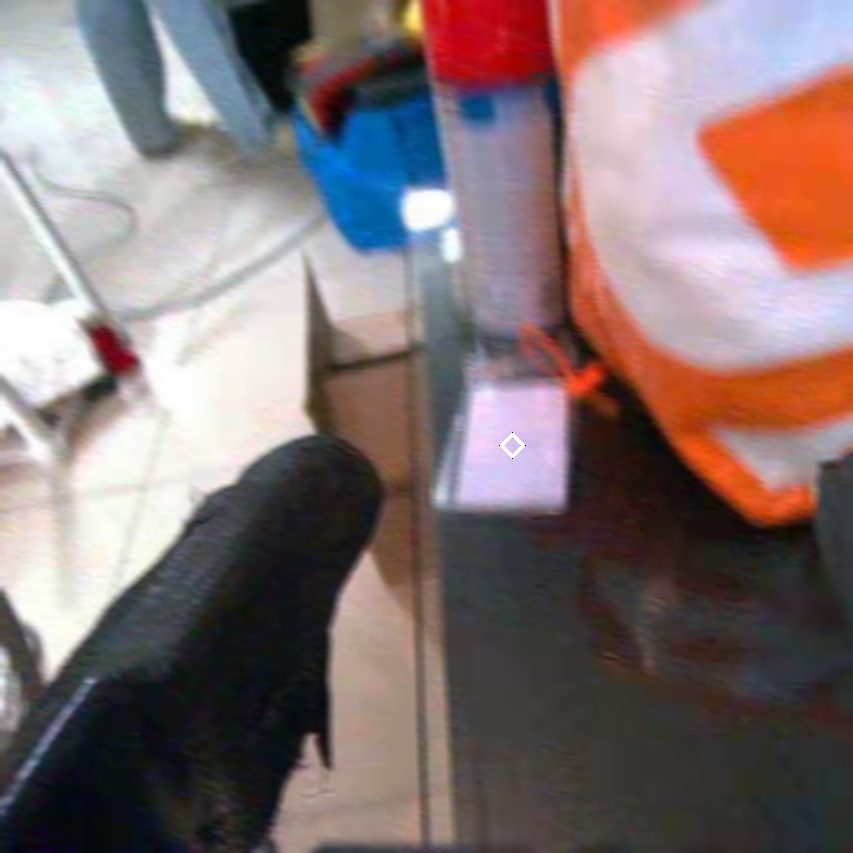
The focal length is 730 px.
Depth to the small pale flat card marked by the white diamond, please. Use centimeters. 38
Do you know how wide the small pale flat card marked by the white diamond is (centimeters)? 5
